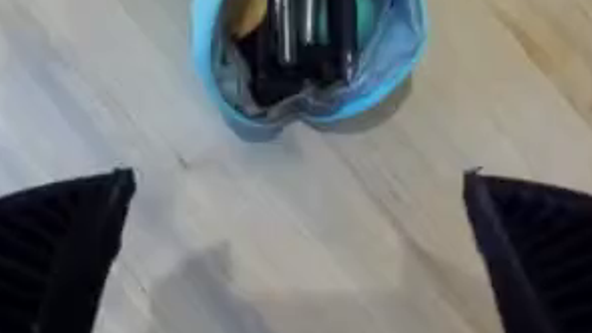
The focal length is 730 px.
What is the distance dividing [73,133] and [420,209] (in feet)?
0.701

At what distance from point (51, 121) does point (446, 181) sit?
24.1 centimetres

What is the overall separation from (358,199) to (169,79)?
136 mm

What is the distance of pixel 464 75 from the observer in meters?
0.458

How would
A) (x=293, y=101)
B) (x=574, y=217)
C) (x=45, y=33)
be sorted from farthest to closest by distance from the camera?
(x=45, y=33) → (x=293, y=101) → (x=574, y=217)

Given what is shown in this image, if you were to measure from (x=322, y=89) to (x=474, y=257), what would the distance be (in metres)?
0.140

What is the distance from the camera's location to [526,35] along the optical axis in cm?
46.4

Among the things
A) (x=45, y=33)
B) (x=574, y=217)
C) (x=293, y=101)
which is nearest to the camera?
(x=574, y=217)

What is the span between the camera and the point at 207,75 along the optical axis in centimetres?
35.7

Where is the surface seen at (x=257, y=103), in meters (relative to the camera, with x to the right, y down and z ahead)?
(-0.021, -0.035, 0.407)

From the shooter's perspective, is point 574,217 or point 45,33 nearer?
point 574,217

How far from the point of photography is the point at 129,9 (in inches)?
17.55

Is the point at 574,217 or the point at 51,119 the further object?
the point at 51,119

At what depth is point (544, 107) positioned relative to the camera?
0.460 meters

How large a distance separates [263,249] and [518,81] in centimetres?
19.1

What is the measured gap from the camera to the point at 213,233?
43.8cm

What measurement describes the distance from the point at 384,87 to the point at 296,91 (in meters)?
0.064

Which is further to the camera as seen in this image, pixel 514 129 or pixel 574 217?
pixel 514 129

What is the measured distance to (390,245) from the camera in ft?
1.462

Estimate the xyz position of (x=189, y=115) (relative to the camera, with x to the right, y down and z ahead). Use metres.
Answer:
(-0.064, -0.031, 0.443)

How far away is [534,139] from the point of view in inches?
18.04

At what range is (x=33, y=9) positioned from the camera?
0.441m

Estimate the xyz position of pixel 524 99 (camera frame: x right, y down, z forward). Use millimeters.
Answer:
(143, -43, 460)
